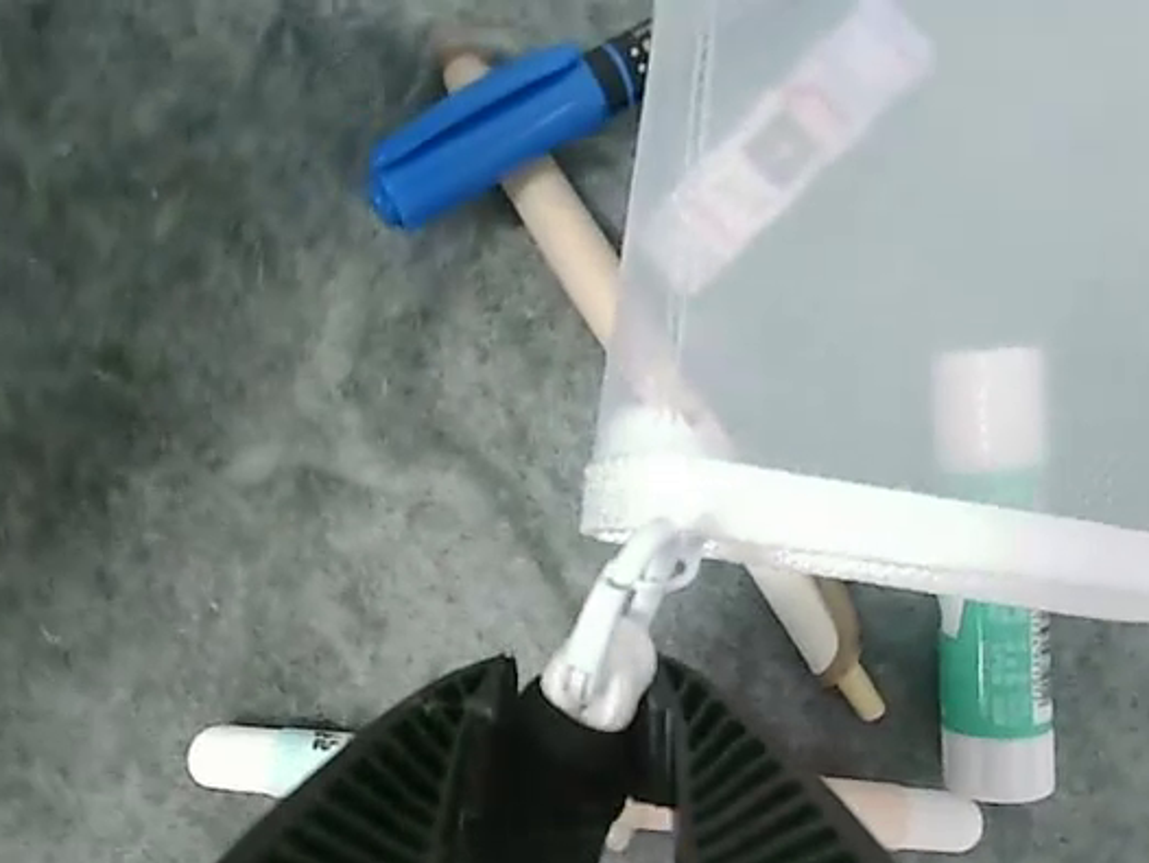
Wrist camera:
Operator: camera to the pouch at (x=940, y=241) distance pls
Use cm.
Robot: about 18.4 cm
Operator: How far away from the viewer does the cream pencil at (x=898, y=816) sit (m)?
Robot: about 0.184 m
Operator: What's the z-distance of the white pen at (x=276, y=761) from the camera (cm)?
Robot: about 17.5 cm
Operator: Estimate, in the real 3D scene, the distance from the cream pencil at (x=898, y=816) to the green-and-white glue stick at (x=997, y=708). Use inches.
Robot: about 1.1 in
